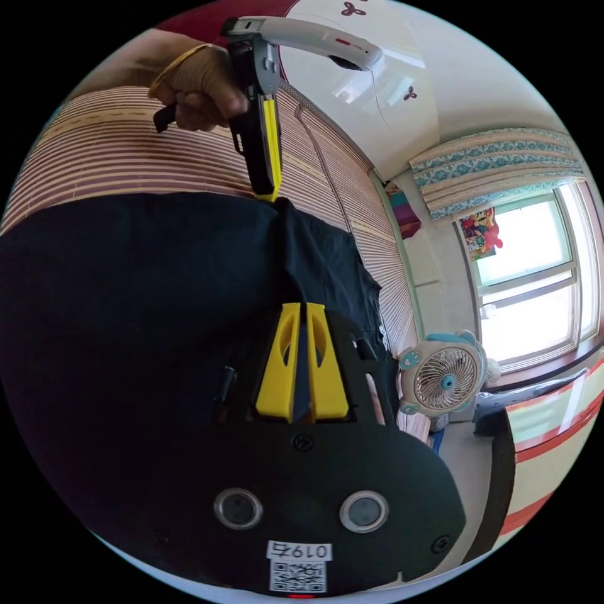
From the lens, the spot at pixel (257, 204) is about twenty-nine centimetres away.
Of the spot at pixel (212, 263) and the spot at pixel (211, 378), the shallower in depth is the spot at pixel (211, 378).
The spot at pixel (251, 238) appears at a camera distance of twenty-eight centimetres.
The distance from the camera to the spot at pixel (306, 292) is thirty-four centimetres.
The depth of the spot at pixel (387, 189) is one hundred seventy-eight centimetres.
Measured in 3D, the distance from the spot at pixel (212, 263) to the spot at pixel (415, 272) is two hundred eighteen centimetres.
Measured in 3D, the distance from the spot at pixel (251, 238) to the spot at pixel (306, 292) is fourteen centimetres.
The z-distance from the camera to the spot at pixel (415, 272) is one hundred eighty-two centimetres.
